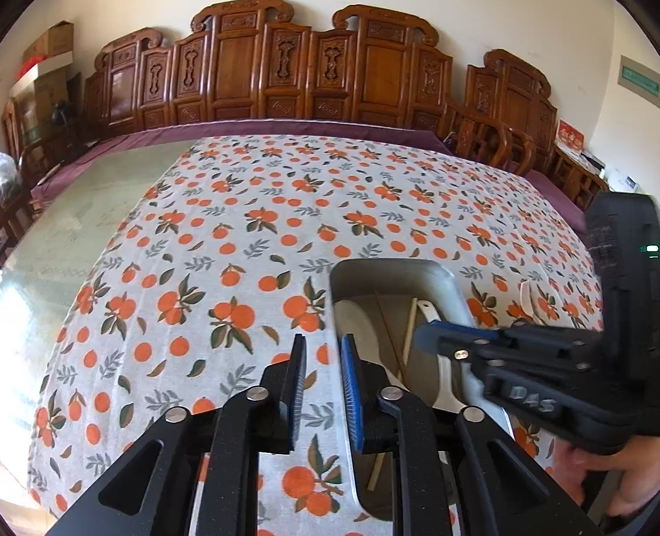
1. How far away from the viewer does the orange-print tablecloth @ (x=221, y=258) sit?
about 11.8 inches
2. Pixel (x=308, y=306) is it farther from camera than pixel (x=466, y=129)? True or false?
false
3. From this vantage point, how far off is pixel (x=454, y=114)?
about 40.6 inches
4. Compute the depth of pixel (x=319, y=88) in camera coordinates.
about 41.7 inches
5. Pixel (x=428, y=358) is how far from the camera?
about 9.2 inches
